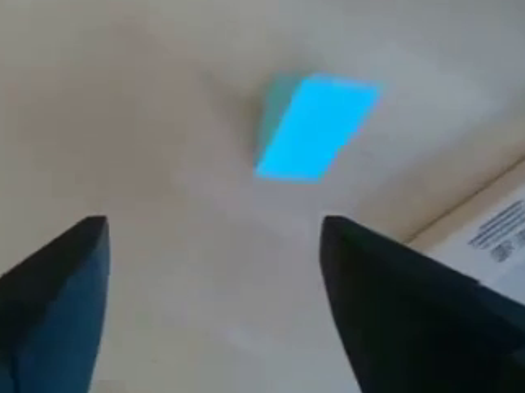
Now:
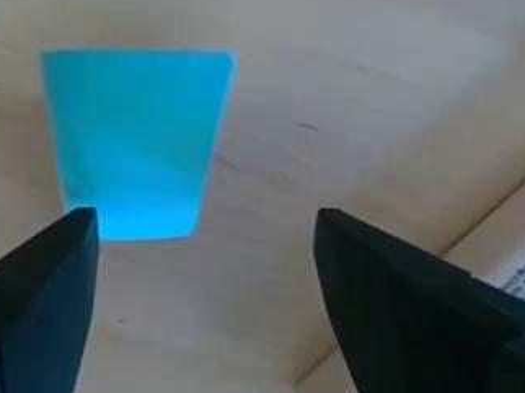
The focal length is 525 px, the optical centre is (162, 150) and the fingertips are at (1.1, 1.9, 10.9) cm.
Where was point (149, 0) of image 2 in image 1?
[324, 53]
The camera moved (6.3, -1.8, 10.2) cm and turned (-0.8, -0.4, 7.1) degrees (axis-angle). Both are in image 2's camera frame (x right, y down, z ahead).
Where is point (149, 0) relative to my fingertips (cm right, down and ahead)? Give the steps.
Match in image 1: (324, 53)
Lens distortion: small
Corrected for the turn = (324, 53) rotated by (0.8, 0.4, -7.1) degrees = (315, 26)
Disparity in x = 315 − 149 = 166 px
Pixels from centre = 315 − 162 = 153 px
Depth = (focal length × move right − pixels from centre × move ahead) ÷ disparity = (525 × 6.3 − 153 × 10.2) ÷ 166 = (3307.5 − 1560.6) ÷ 166 = 1746.9 ÷ 166 = 10.5 cm
Right of the camera = (x − centre x) × depth ÷ focal length = (149 − 162) × 10.5 ÷ 525 = -0.3 cm
Down from the camera = (y − centre y) × depth ÷ focal length = (0 − 150) × 10.5 ÷ 525 = -3.0 cm
Offset = (right, down, depth) − fingertips = (-0.3, -3.0, 10.5) − (1.1, 1.9, 10.9) = (-1.4, -4.9, -0.4) cm
Would the fingertips close on that exact spot? no
